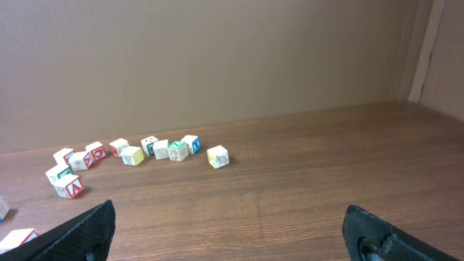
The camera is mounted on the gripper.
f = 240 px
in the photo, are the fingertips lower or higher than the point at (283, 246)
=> higher
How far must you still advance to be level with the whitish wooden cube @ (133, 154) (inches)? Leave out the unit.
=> 14
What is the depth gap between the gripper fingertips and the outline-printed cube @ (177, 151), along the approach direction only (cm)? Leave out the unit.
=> 35
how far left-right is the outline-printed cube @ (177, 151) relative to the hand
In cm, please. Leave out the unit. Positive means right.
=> -11
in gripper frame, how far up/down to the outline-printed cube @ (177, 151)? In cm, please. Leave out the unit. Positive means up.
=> -17
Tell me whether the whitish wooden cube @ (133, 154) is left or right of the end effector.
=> left
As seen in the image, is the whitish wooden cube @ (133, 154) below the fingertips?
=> no
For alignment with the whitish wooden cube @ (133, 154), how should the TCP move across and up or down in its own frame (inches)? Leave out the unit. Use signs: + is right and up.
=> [-8, -7]
